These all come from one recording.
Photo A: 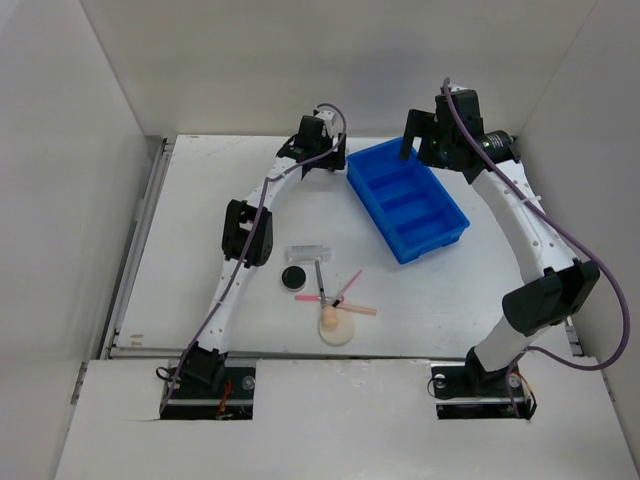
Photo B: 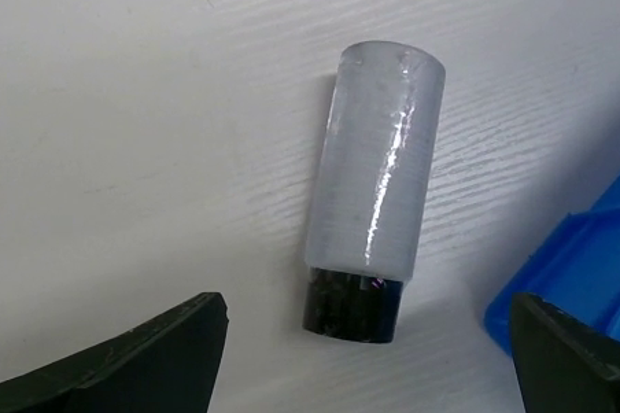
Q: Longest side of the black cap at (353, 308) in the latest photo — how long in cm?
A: 2.7 cm
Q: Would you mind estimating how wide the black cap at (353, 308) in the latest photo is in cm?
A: 1.9 cm
